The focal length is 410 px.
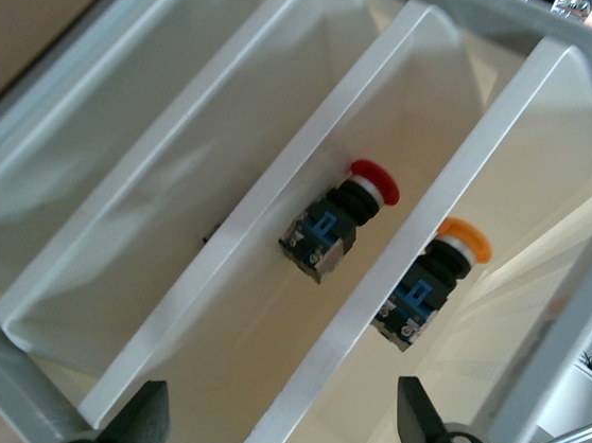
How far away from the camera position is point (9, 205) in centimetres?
23.2

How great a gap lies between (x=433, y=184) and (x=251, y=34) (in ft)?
0.408

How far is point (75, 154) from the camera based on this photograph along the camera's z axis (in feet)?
0.786

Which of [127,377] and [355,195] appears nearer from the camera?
[127,377]

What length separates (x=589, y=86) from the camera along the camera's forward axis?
194 millimetres

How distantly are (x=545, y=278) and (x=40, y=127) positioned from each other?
0.968 ft

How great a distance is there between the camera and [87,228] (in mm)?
203

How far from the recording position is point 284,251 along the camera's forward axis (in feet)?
0.817

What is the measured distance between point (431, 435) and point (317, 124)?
13.7 centimetres

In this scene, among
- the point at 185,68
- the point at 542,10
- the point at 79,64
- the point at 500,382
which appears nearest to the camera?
the point at 500,382

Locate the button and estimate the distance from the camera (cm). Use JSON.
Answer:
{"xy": [432, 282], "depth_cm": 25.4}

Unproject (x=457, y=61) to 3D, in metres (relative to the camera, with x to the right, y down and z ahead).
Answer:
(0.090, -0.089, 0.227)

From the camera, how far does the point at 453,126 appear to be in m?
0.273

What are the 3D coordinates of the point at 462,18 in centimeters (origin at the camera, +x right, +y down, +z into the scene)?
(8.6, -10.6, 21.2)

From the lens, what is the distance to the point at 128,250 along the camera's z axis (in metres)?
0.227

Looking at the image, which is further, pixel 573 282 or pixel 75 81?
pixel 75 81

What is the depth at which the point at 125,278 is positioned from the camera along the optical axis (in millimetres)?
237

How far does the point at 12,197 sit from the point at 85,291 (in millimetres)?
70
